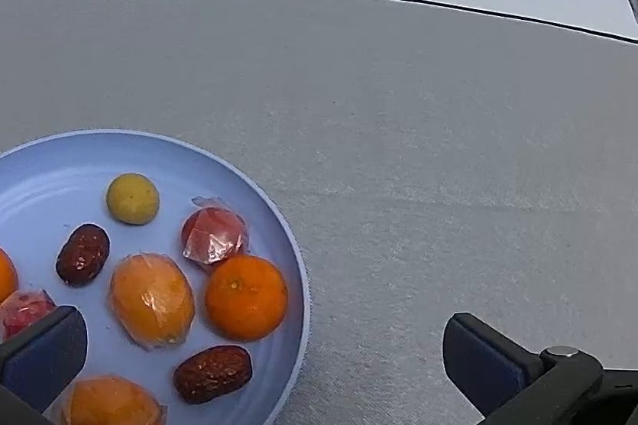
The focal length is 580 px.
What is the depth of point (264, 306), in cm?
23.8
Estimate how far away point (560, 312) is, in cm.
26.7
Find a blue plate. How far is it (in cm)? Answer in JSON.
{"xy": [22, 202], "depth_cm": 29.1}
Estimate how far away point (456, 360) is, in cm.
12.5
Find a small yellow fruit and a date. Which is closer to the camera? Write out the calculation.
Small yellow fruit: at (132, 198), depth ≈ 28.0 cm
Date: at (217, 371), depth ≈ 22.6 cm
Depths: 22.6 < 28.0
Closer: date
